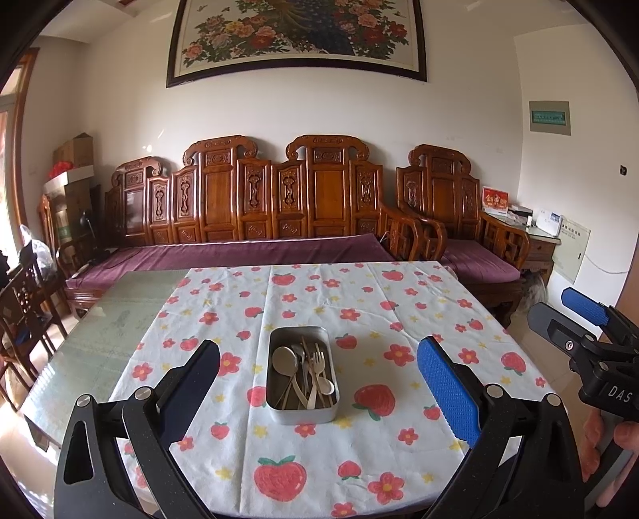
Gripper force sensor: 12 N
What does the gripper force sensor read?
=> The gripper force sensor reads 12 N.
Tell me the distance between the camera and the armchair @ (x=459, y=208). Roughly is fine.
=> Around 153 centimetres.
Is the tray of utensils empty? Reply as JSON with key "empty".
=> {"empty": false}
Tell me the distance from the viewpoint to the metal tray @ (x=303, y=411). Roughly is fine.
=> Somewhere near 34 centimetres.
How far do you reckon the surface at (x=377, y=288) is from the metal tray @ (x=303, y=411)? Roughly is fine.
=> Around 51 centimetres.
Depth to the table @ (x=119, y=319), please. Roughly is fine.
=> About 58 centimetres.
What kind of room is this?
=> It looks like a living room with carved wooden seating.
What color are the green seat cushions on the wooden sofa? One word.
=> Purple
